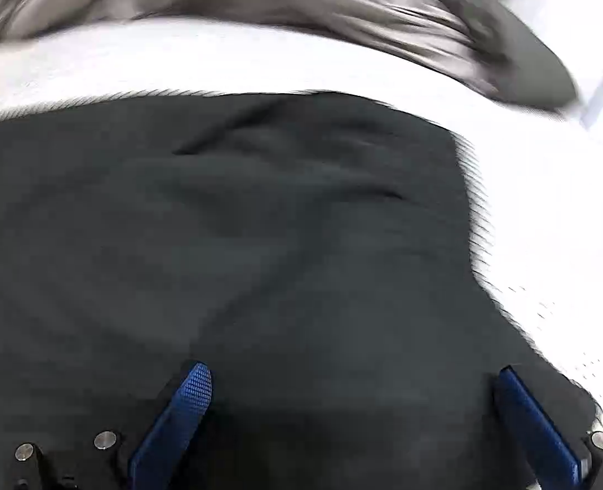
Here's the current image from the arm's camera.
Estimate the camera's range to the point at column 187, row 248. 6.4 inches from the camera.
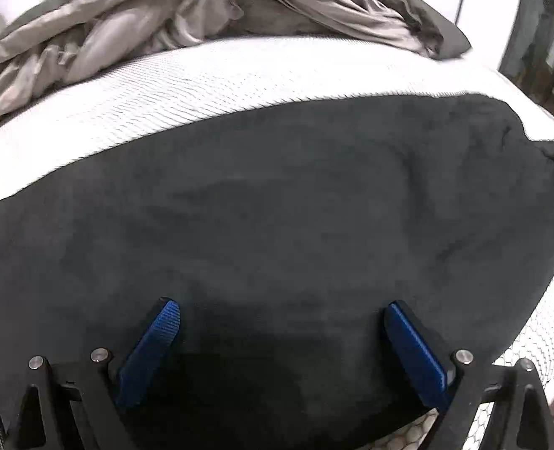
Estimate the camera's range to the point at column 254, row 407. 3.6 inches from the camera.
